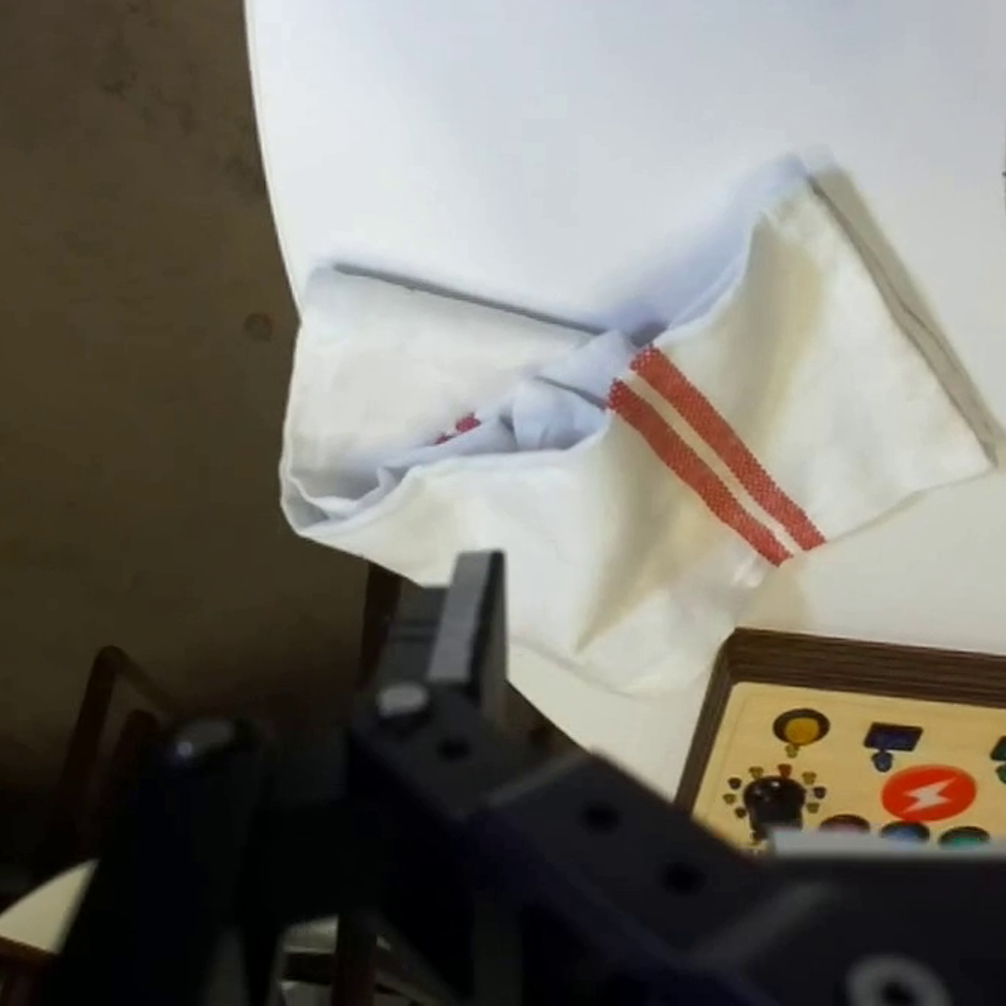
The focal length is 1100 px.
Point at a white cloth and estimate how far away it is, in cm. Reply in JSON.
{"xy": [649, 453], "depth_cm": 35.0}
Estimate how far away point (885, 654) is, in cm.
45.2
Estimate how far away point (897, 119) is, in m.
0.311
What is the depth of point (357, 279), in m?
0.343
